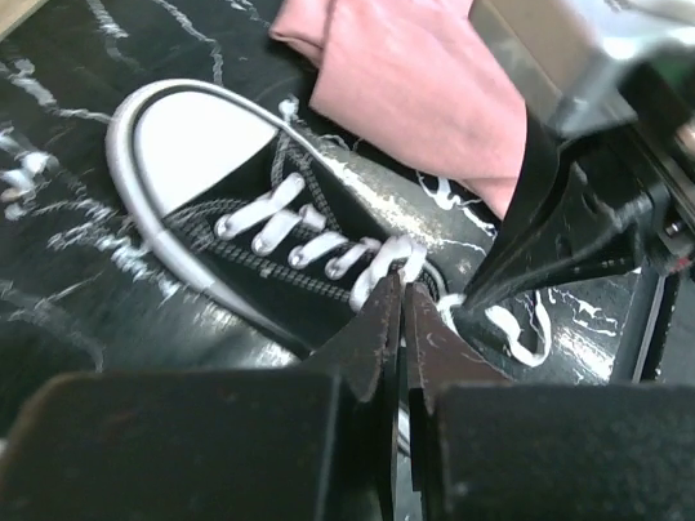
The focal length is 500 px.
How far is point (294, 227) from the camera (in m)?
0.221
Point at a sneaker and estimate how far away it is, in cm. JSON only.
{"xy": [228, 194], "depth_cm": 22.1}
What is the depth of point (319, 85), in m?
0.278
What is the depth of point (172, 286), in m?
0.241
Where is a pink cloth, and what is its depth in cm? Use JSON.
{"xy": [375, 9], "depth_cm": 30.4}
